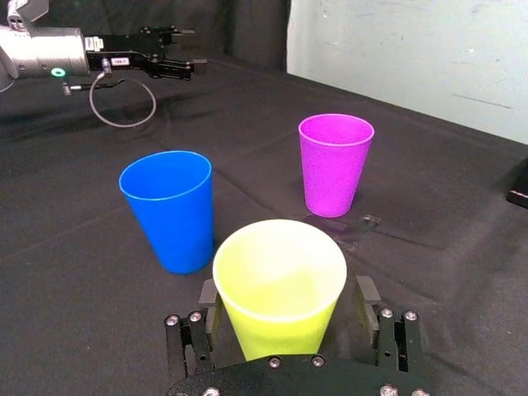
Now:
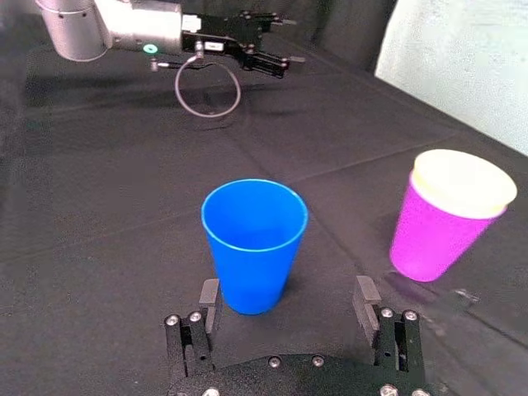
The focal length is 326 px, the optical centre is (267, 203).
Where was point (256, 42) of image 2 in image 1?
[159, 51]
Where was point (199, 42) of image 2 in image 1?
[105, 59]
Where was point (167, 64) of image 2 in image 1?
[80, 87]
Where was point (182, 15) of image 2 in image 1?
[84, 37]
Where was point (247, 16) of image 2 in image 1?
[148, 31]
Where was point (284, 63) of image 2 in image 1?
[188, 65]
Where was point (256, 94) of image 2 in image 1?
[175, 103]
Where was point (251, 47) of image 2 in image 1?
[155, 56]
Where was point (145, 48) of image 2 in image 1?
[53, 72]
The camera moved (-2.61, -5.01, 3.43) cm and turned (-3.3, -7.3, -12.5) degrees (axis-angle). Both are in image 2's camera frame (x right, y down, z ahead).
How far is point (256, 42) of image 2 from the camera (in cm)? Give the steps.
In image 1: (159, 51)
Lens distortion: small
With the camera's turn undone = (159, 51) rotated by (3.3, 7.3, 12.5) degrees = (238, 17)
Shift in y = 17 − 42 = -25 px
Pixels from centre = 17 − 203 = -186 px
Depth = (focal length × move down − pixels from centre × move ahead) / shift = (326 × (-5.01) − (-186) × 3.43) / (-25) = (-1633.26 − (-637.98)) / (-25) = -995.28 / (-25) = 39.8 cm
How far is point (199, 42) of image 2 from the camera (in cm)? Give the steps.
In image 1: (105, 59)
Lens distortion: small
With the camera's turn undone = (105, 59) rotated by (3.3, 7.3, 12.5) degrees = (185, 16)
Shift in y = 16 − 42 = -26 px
Pixels from centre = 16 − 203 = -187 px
Depth = (focal length × move down − pixels from centre × move ahead) / shift = (326 × (-5.01) − (-187) × 3.43) / (-26) = (-1633.26 − (-641.41)) / (-26) = -991.85 / (-26) = 38.1 cm
